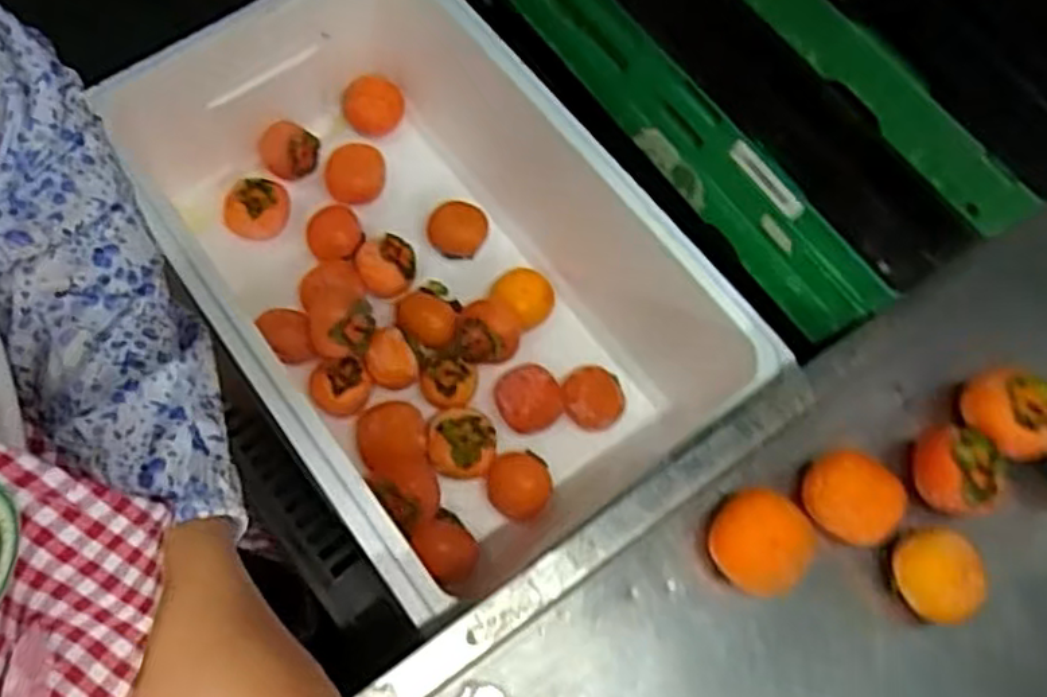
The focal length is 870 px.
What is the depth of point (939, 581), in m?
0.47
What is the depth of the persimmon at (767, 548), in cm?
48.4
